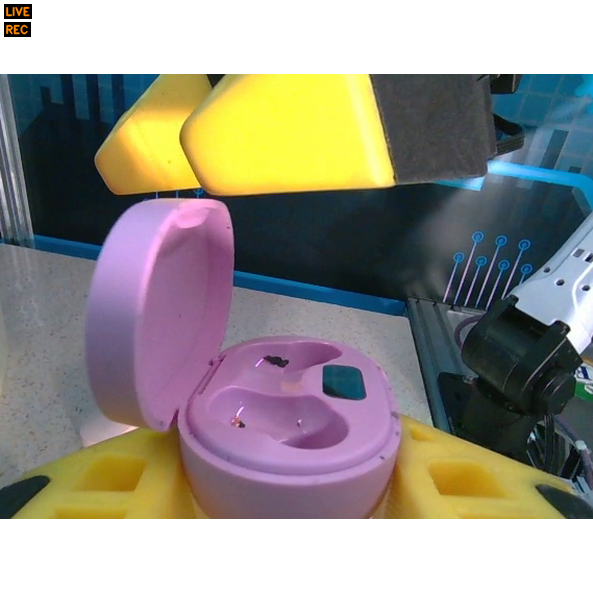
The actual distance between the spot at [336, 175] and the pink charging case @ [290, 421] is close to 5 centimeters.
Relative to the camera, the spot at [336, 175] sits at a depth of 8 centimeters.
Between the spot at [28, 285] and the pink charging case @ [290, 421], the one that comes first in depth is the pink charging case @ [290, 421].
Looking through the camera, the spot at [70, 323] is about 51 centimeters away.
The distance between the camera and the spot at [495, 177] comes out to 61 centimeters.
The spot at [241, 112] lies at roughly 7 centimeters from the camera.
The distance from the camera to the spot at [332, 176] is 8 centimeters.
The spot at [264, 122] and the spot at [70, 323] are 53 centimeters apart.
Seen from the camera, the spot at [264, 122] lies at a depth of 7 centimeters.
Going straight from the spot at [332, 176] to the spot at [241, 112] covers 2 centimeters.
